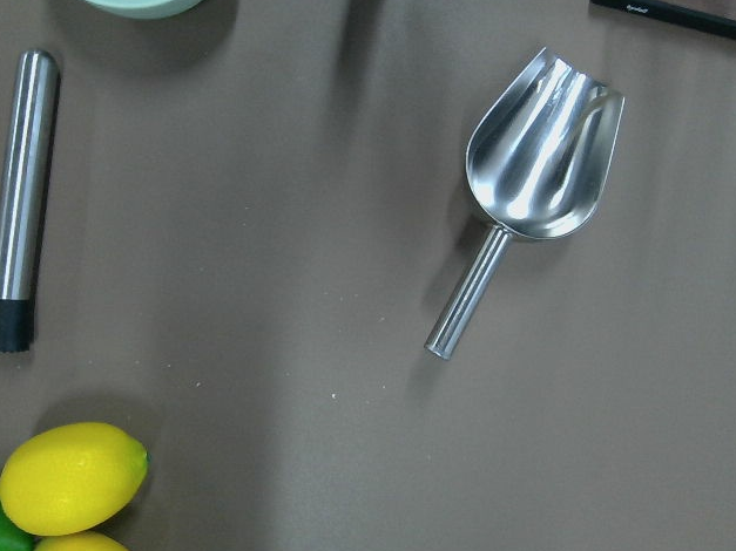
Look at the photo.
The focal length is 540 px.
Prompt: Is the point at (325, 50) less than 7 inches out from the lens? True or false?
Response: false

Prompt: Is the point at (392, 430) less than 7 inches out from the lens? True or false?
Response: false

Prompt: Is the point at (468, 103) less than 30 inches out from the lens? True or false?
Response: true

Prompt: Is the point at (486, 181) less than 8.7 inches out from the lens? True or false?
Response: false

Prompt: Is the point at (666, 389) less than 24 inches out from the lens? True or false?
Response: true

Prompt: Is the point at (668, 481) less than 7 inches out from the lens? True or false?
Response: false

